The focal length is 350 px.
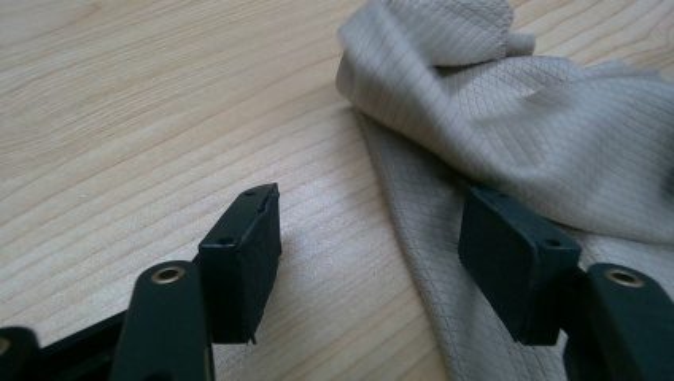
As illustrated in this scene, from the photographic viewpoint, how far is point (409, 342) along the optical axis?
0.095 metres

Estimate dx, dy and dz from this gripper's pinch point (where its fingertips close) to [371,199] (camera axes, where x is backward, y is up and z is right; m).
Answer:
(-0.005, 0.005, 0.002)

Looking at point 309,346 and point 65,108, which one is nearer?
point 309,346

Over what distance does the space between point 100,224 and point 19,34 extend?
0.122 meters

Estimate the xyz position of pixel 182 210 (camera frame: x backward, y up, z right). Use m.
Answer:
(-0.116, -0.007, -0.052)

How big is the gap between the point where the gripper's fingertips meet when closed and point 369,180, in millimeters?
14

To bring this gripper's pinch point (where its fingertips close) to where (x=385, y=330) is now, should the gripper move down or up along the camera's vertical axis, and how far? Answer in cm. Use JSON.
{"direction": "down", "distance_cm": 3.2}

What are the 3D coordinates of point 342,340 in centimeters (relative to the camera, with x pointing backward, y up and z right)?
(-9.5, -4.1, 0.1)

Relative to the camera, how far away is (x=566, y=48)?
159 millimetres

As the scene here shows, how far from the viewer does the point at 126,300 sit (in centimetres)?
10.0

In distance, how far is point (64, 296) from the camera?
10.1 cm

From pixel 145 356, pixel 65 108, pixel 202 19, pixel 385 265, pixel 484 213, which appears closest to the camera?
pixel 145 356

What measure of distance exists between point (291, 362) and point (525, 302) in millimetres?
60

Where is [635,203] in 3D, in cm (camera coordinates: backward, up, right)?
(-9.5, -0.4, 8.3)

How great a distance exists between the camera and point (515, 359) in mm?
80

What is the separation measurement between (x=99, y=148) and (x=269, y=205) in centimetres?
8.6

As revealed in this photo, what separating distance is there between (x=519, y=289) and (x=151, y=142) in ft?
0.423

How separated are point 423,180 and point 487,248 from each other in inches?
1.17

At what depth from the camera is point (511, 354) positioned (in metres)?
0.080

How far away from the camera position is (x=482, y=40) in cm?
10.8

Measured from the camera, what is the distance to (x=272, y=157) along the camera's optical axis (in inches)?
5.00

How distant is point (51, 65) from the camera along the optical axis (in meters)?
0.152

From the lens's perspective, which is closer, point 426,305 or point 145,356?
point 145,356

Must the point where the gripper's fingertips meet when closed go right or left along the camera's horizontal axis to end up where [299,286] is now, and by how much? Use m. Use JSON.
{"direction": "left", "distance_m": 0.021}

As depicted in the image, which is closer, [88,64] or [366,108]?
[366,108]

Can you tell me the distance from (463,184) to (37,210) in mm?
139

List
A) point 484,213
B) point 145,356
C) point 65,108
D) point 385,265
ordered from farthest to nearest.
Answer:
point 65,108 → point 385,265 → point 484,213 → point 145,356
